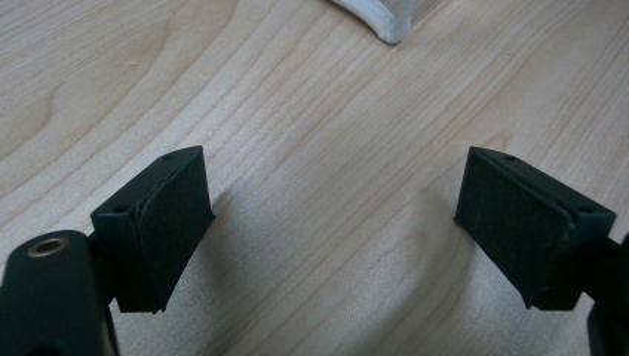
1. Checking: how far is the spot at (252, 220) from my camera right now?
~10.4 cm.
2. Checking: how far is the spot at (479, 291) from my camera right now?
~9.7 cm.
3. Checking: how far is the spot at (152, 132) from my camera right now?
~11.6 cm.
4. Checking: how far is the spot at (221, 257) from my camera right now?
~9.9 cm.
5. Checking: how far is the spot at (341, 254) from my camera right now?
~10.0 cm.
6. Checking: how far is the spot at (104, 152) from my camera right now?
~11.2 cm.
